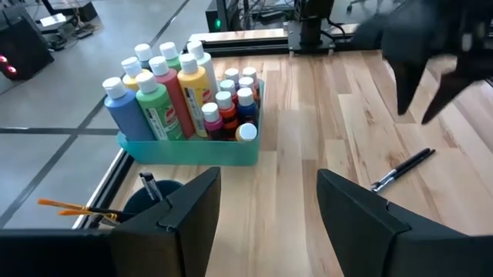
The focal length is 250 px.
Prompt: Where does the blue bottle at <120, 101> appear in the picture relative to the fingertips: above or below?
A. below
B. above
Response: B

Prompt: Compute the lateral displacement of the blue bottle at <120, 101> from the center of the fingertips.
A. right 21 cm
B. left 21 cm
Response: B

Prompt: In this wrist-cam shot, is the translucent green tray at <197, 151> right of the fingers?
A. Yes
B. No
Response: B

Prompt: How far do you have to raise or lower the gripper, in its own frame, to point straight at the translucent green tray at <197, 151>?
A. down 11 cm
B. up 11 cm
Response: A

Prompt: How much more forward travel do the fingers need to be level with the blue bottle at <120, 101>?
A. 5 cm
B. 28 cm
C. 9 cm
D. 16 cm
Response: B

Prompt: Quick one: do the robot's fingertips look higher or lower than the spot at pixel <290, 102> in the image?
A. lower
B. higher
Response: A

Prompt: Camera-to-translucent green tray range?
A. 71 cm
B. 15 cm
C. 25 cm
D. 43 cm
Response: D

